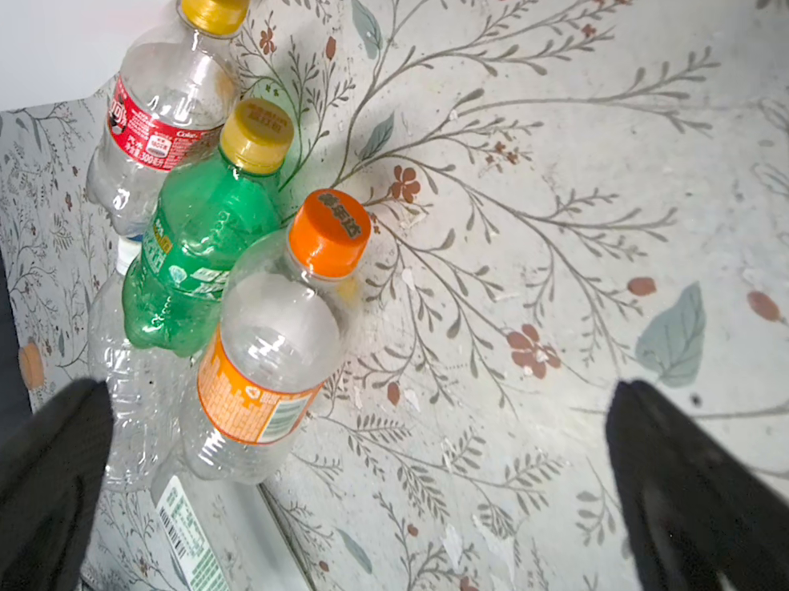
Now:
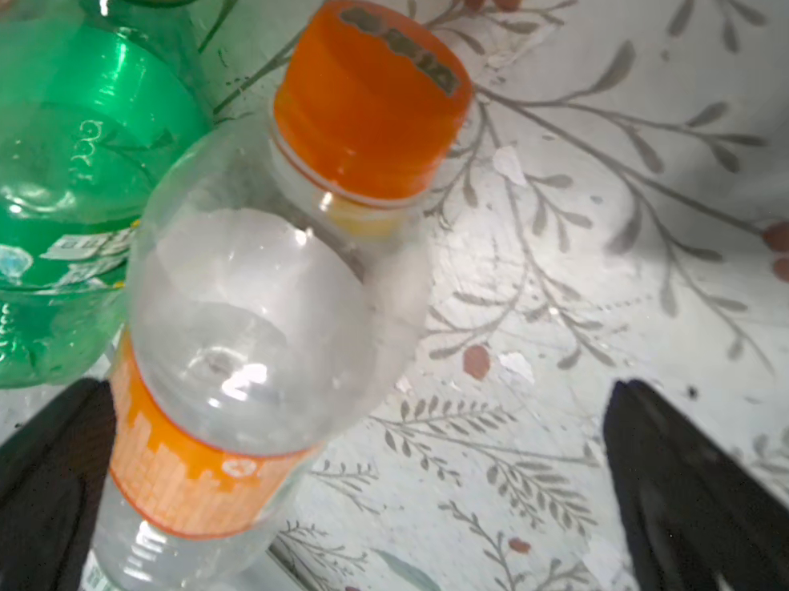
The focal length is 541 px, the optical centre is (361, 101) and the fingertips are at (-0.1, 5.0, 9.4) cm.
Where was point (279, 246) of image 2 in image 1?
[289, 292]
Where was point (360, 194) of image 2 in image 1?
[314, 272]
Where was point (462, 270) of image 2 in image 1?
[388, 334]
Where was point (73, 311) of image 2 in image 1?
[197, 310]
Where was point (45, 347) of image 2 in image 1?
[179, 327]
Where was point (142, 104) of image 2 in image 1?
[250, 209]
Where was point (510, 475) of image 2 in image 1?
[408, 475]
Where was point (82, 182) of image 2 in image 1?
[215, 243]
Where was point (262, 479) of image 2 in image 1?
[265, 403]
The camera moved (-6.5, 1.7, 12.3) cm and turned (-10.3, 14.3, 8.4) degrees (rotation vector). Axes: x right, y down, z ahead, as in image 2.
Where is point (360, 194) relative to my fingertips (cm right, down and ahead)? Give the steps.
Match in image 1: (314, 272)
Lens distortion: small
Without the rotation = (314, 272) rotated by (10.3, -14.3, -8.4) degrees = (196, 190)
Shift in x = 196 - 360 = -164 px
Pixels from centre = 196 - 361 = -165 px
Depth = (focal length * move right - pixels from centre * move ahead) / shift = (541 * (-6.5) - (-165) * 12.3) / (-164) = (-3516.5 - (-2029.5)) / (-164) = -1487 / (-164) = 9.1 cm
Right of the camera = (x - centre x) * depth / focal length = (360 - 361) * 9.1 / 541 = 0.0 cm
Down from the camera = (y - centre y) * depth / focal length = (194 - 101) * 9.1 / 541 = 1.6 cm
From the fingertips = (right, down, depth) - fingertips = (0.0, 1.6, 9.1) - (-0.1, 5.0, 9.4) = (0.1, -3.4, -0.3) cm
Between the fingers? no
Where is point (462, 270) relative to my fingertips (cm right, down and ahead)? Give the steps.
Match in image 1: (388, 334)
Lens distortion: small
Without the rotation = (388, 334) rotated by (10.3, -14.3, -8.4) degrees = (280, 231)
Shift in x = 280 - 462 = -182 px
Pixels from centre = 280 - 361 = -81 px
Depth = (focal length * move right - pixels from centre * move ahead) / shift = (541 * (-6.5) - (-81) * 12.3) / (-182) = (-3516.5 - (-996.3)) / (-182) = -2520.2 / (-182) = 13.8 cm
Right of the camera ~ 2.6 cm
Down from the camera ~ 4.0 cm
From the fingertips = (right, down, depth) - fingertips = (2.6, 4.0, 13.8) - (-0.1, 5.0, 9.4) = (2.7, -1.0, 4.4) cm
Between the fingers? no
